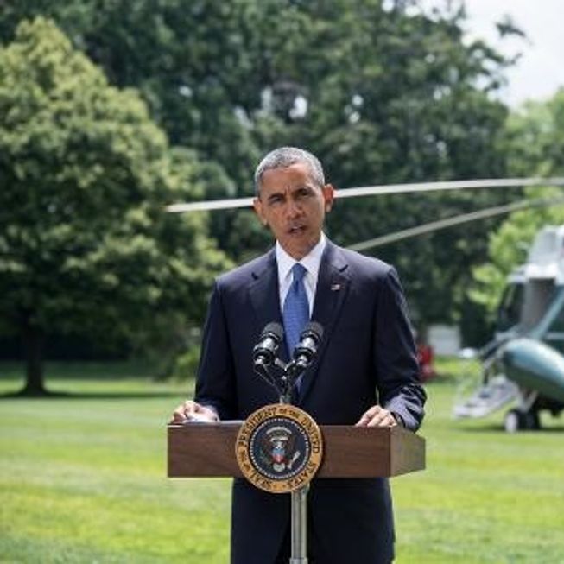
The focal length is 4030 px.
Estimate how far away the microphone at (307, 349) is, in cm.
1154.7
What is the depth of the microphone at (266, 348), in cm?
1149.2
